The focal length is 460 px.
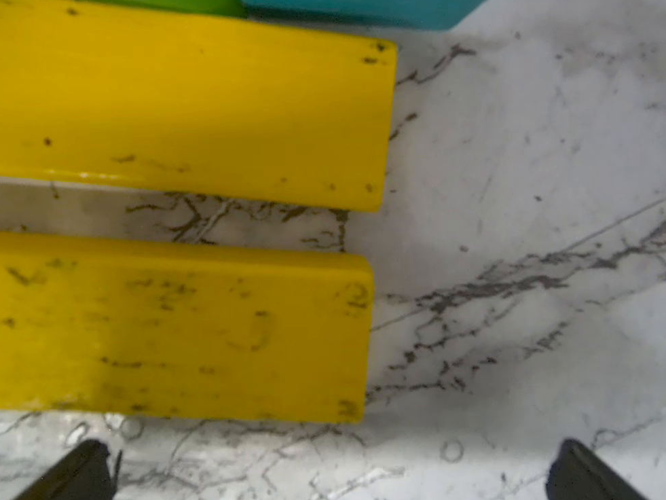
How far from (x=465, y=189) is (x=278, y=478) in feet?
0.249

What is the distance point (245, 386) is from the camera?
0.090m

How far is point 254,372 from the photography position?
89 mm

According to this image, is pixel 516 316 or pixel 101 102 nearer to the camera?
pixel 101 102

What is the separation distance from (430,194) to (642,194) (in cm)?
4.9

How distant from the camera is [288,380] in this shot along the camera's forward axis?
9.0cm

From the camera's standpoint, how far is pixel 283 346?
89 millimetres

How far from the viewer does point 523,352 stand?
0.108 metres

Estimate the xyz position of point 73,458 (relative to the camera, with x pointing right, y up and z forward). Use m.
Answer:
(-0.049, -0.037, 0.090)

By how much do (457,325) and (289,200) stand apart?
0.049 m

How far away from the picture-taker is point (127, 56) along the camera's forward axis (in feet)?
0.248

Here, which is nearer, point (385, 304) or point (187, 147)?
point (187, 147)

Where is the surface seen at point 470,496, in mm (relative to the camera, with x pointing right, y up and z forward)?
(33, -55, 115)

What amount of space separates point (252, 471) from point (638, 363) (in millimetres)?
94

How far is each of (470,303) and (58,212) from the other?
0.091 m

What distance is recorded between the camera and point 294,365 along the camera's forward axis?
0.089 metres

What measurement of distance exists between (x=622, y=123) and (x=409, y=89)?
0.157 feet

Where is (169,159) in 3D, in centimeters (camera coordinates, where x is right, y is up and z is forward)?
(-2.9, 1.5, 8.0)

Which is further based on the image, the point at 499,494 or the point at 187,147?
the point at 499,494

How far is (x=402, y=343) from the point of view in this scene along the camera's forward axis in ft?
0.347

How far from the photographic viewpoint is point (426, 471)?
4.45 inches
